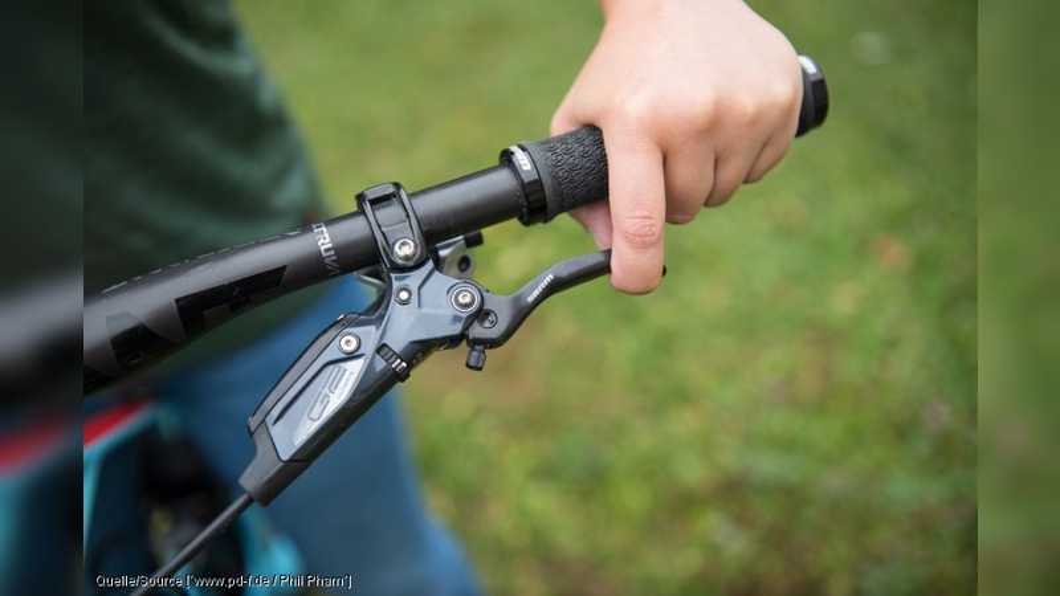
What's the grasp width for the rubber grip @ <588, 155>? about 1 inch
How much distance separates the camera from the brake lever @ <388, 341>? about 20 inches
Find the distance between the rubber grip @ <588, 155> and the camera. about 21 inches
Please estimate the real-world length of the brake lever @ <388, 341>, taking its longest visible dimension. about 6 inches
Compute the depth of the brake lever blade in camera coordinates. about 20 inches
